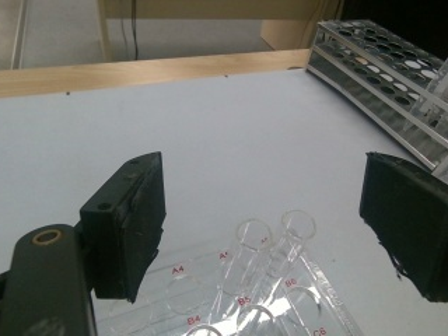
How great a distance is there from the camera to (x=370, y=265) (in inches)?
9.39

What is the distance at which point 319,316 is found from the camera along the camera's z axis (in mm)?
205

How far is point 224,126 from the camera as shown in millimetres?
342

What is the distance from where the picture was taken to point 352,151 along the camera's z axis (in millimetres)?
338

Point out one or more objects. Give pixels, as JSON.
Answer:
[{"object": "clear tray", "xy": [244, 300]}]

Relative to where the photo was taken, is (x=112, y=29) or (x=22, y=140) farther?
(x=112, y=29)

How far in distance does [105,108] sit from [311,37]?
5.654 ft

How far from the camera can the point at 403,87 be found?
0.363 m

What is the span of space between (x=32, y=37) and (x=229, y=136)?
2.108 metres

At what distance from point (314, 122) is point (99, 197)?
335 mm

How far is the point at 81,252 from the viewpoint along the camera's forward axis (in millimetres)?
67

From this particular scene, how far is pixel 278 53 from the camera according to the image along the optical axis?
0.543 m

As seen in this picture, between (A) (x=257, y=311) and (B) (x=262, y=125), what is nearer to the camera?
(A) (x=257, y=311)

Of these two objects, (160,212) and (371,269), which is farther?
(371,269)

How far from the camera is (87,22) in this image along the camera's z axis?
7.006ft

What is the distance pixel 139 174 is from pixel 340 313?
0.631 ft

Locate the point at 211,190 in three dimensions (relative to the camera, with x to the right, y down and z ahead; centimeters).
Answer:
(-1.0, 2.1, 27.4)

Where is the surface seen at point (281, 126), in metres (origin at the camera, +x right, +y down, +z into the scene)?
(0.068, -0.048, 0.355)
